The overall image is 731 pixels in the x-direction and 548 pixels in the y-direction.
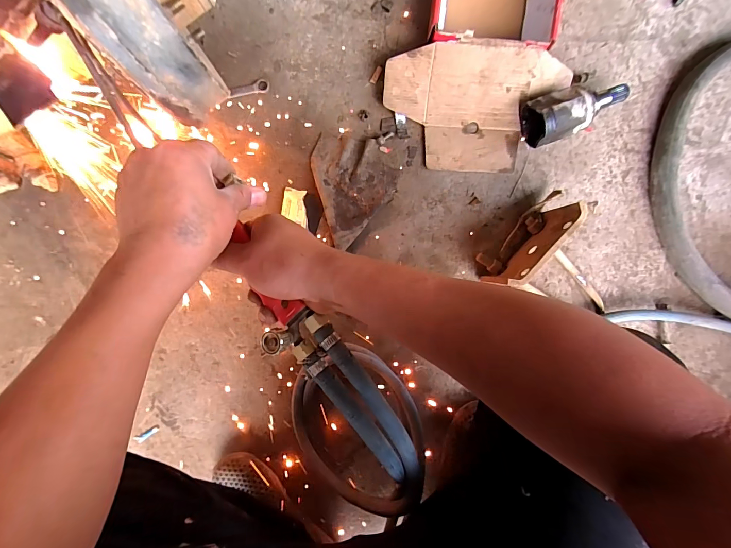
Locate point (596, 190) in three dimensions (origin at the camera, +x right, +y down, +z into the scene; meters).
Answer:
(0.395, -0.142, 0.599)

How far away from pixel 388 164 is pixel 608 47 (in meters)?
0.416

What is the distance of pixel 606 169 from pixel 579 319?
1.724 ft

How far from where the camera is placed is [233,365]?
61.6cm

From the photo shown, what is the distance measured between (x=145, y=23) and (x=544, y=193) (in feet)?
1.960

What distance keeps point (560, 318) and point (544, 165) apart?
0.489 metres

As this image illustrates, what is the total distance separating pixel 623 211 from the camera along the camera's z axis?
23.63 inches

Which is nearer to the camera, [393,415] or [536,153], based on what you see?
[393,415]

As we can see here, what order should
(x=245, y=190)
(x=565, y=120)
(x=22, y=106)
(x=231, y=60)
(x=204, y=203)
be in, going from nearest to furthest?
(x=204, y=203), (x=245, y=190), (x=22, y=106), (x=565, y=120), (x=231, y=60)

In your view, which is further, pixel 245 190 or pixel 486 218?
pixel 486 218

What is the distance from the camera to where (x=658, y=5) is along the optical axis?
0.585m

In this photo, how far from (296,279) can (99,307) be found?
5.12 inches

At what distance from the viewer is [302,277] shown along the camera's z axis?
277 millimetres

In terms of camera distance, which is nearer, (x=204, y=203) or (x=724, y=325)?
(x=204, y=203)

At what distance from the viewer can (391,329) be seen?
26.2 cm

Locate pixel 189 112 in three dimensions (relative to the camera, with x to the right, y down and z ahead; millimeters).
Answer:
(-229, -210, 455)

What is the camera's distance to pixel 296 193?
1.975 ft

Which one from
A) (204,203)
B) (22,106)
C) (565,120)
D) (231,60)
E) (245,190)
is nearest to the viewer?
(204,203)

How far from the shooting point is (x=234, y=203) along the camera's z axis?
0.295m

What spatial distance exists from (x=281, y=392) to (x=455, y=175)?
0.486 metres

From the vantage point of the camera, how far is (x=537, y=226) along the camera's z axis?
1.895 ft

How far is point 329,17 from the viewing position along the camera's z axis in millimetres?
591

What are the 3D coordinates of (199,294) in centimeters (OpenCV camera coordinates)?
(-28.9, 3.6, 60.9)
